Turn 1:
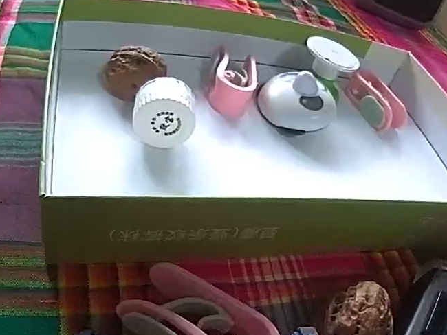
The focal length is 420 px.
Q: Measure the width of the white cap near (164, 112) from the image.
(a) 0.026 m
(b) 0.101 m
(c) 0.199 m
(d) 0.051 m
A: (a)
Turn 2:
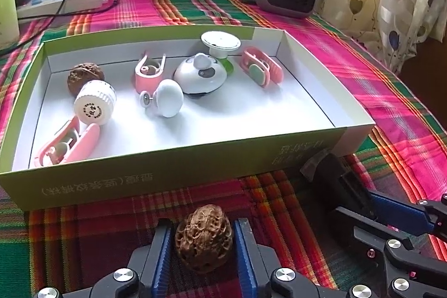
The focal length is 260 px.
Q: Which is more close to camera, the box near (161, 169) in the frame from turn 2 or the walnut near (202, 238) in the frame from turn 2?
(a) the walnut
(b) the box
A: (a)
